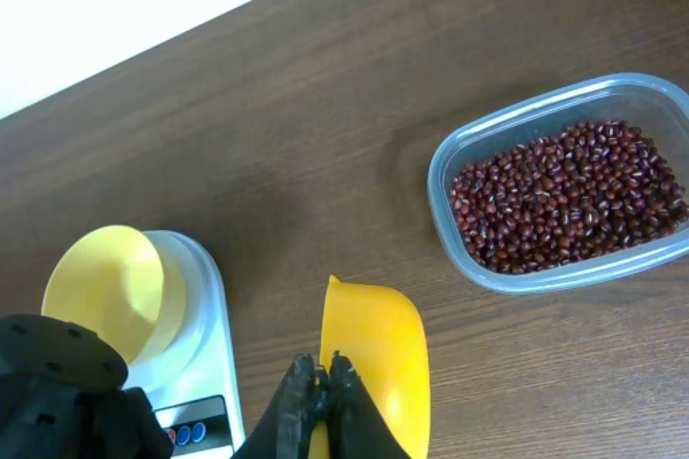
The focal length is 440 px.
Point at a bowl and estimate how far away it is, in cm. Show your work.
Location: (632, 97)
Edges: (551, 93), (613, 278)
Size in the image = sqrt((613 - 551)**2 + (278 - 93)**2) = 195 px
True size ~ 12.3 cm
Distance = focal length * true size / size in the image = 440 * 12.3 / 195 = 27.8 cm
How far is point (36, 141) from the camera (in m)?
0.559
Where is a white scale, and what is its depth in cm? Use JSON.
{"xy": [186, 378], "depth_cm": 35.9}
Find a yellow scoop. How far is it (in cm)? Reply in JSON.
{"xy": [106, 296], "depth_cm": 38.5}
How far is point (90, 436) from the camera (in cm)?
17.6
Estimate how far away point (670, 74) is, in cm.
33.2
